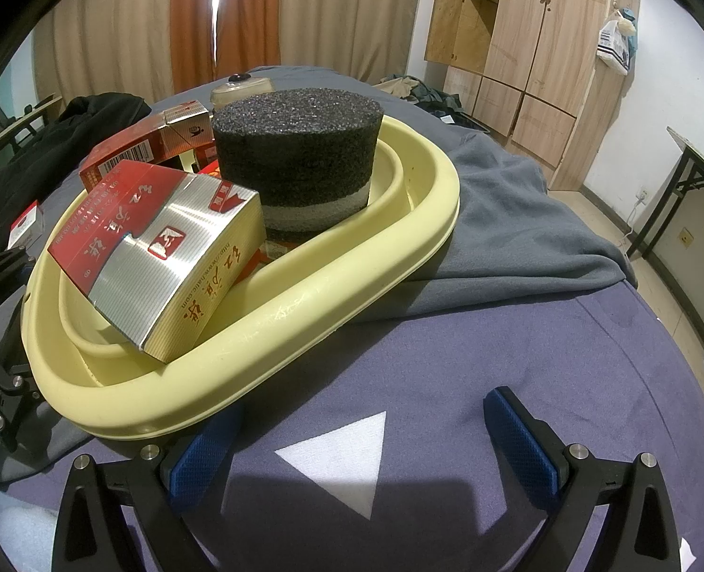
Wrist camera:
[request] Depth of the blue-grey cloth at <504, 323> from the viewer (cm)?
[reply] 13.2 cm
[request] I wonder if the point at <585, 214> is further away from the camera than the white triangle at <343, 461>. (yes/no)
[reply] Yes
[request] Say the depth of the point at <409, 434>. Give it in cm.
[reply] 9.8 cm
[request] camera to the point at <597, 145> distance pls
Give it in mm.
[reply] 1185 mm
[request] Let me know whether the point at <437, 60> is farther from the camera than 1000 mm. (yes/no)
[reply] Yes
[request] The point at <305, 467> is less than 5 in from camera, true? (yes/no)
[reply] Yes
